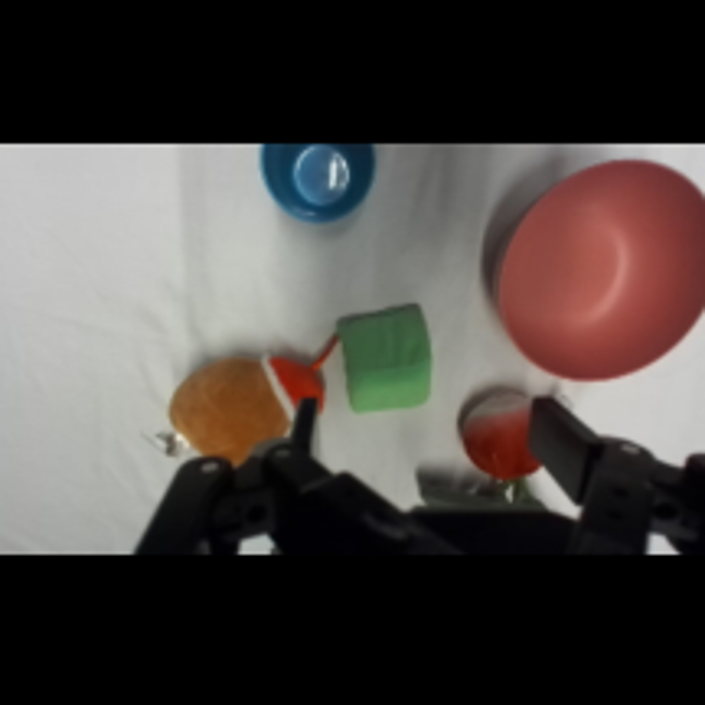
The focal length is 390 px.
Depth to pixel (664, 442), please. [cm] A rough figure will do. Don't use digits. Forty-two centimetres.
Locate the blue cup with one point. (318, 181)
Distance of the pink bowl from the lens in cm? A rough figure will do. Don't use digits. Thirty-six centimetres.
Give me the range from the camera to pixel (40, 390). [cm] A rough figure will do. Don't use digits. Forty centimetres.
